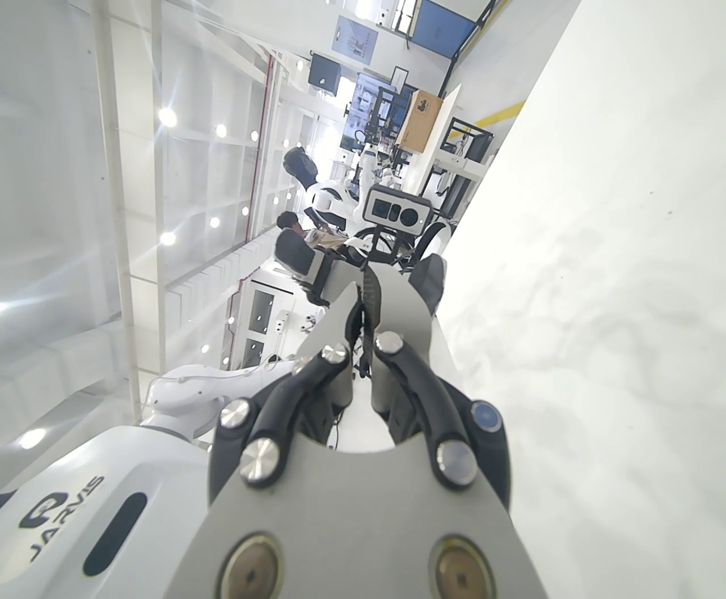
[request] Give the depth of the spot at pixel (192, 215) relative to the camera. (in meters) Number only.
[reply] 4.322
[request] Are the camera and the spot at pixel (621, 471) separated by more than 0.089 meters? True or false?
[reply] True.
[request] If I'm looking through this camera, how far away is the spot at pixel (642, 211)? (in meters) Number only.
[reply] 0.214
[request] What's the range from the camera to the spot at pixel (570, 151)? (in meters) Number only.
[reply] 0.317
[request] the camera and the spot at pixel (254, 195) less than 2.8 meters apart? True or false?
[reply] False.
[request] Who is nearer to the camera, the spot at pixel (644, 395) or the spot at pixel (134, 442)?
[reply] spot at pixel (644, 395)
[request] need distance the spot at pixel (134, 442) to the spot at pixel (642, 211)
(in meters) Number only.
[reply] 0.647
